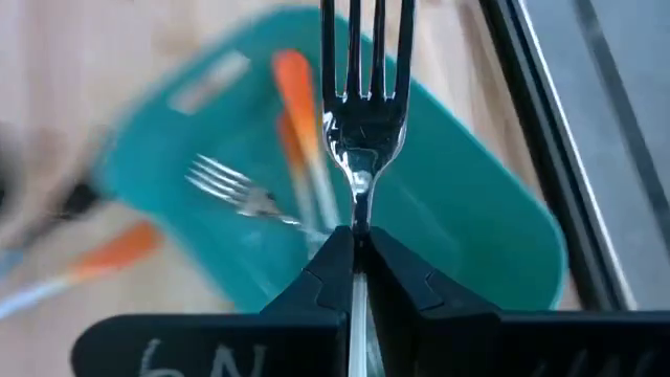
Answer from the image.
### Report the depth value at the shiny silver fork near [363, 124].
0.103 meters

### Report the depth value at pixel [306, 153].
0.215 meters

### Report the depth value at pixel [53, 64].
0.243 meters

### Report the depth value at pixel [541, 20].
1.366 meters

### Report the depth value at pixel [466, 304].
0.062 meters

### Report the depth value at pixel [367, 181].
0.102 meters

